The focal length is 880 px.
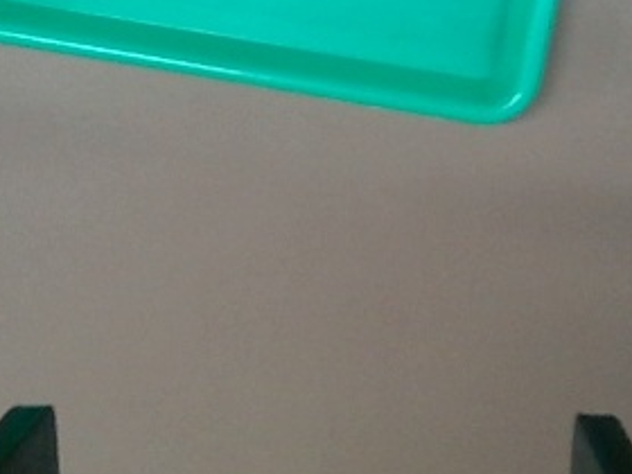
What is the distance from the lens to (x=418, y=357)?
56.2cm

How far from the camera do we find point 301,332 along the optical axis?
565 mm

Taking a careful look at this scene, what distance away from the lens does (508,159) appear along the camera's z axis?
50.6 cm

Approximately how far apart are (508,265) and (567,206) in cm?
5.1

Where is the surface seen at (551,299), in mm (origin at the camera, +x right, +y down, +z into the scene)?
(145, 37, 536)

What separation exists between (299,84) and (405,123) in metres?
0.069

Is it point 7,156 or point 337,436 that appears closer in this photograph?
point 7,156

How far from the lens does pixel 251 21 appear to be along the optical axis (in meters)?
0.494

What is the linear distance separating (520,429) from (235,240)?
219mm

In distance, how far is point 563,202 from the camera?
1.681 ft

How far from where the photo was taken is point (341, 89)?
18.89 inches

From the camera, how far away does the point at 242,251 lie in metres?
0.549

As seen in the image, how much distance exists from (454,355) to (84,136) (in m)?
0.265

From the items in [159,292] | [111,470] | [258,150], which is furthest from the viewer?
[111,470]

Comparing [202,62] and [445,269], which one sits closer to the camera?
[202,62]

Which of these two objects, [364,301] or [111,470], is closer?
[364,301]

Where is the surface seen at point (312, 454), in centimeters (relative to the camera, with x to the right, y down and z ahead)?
(-0.1, 14.2, 59.8)

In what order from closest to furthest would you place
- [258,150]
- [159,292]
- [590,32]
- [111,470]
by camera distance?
[590,32] → [258,150] → [159,292] → [111,470]

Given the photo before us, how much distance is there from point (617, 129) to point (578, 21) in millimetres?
68

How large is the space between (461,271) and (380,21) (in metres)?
0.161

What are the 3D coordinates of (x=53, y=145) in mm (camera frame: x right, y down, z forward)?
(-159, -56, 538)

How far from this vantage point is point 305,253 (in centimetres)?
54.4

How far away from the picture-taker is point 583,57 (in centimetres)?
47.9
